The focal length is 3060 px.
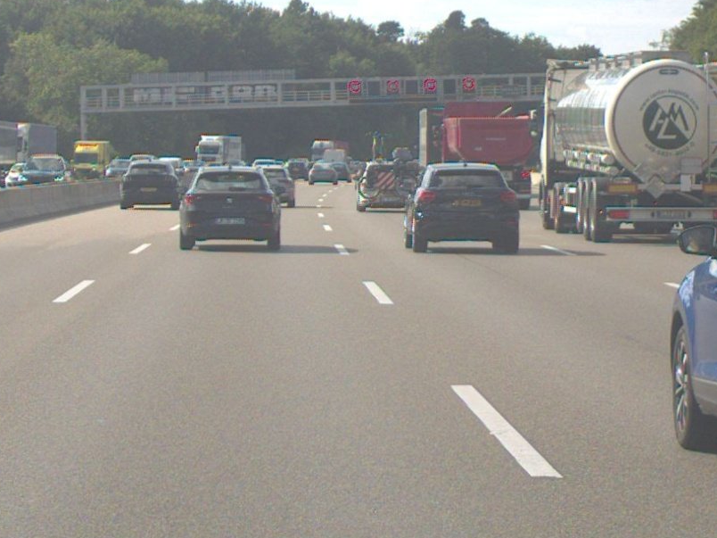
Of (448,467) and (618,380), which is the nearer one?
(448,467)

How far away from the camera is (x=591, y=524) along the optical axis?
42.4 feet

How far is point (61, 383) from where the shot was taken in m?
20.8

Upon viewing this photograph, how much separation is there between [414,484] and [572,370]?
7974 millimetres

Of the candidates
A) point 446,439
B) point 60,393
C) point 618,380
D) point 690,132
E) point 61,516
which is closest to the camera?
point 61,516

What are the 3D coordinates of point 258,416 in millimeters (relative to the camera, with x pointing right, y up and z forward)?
(-594, -870, 18146)

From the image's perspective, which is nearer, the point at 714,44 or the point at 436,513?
the point at 436,513

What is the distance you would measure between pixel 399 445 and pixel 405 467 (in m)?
1.22

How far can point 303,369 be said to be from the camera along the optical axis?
22197mm

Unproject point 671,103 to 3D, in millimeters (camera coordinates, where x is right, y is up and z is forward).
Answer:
(5754, 3026, 56160)

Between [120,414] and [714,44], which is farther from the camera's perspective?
[714,44]

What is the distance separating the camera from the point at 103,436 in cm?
1670

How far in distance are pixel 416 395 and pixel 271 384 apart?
57.7 inches

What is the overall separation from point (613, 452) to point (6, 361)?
791cm

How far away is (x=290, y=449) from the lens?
16.2 meters

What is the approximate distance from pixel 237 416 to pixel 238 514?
4.97m

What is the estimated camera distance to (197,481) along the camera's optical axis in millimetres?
14582

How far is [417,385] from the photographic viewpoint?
20816mm

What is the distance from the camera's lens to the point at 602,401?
1947 cm

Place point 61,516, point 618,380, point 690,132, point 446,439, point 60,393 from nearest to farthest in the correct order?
1. point 61,516
2. point 446,439
3. point 60,393
4. point 618,380
5. point 690,132

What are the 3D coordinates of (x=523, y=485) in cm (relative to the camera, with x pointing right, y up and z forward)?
(78, -101, 1439)

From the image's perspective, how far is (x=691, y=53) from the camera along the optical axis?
56.8 m

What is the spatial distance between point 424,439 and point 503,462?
1333mm
